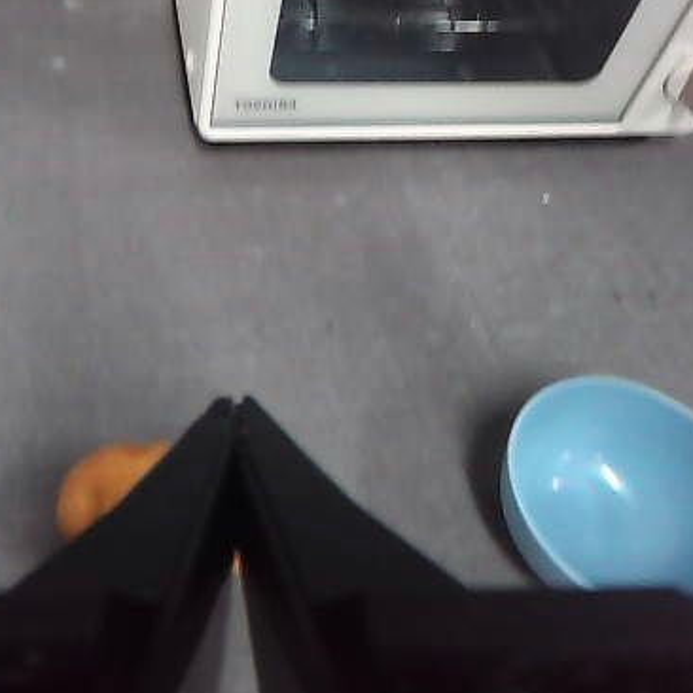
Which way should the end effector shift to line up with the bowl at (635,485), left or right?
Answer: Right.
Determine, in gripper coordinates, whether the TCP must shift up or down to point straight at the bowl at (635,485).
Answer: Down.
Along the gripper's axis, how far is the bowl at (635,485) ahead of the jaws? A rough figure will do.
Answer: Roughly 0.27 metres.
